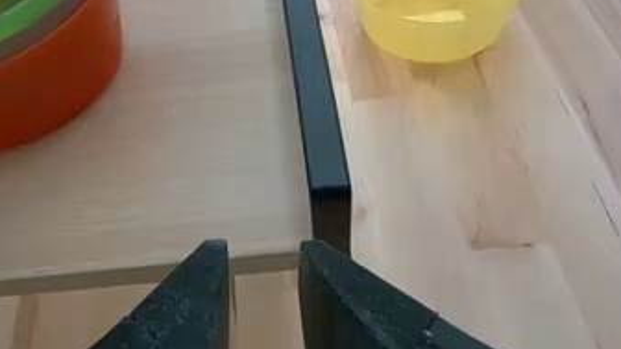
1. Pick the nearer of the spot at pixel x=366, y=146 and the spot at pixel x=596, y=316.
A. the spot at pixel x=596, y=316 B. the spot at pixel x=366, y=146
A
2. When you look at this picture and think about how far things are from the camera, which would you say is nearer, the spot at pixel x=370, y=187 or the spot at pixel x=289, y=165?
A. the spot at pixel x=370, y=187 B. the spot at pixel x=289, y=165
B
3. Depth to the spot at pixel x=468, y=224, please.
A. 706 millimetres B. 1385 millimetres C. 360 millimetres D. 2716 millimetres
C
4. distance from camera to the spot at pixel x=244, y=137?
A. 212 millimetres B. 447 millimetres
A
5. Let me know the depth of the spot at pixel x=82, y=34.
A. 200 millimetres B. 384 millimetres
A
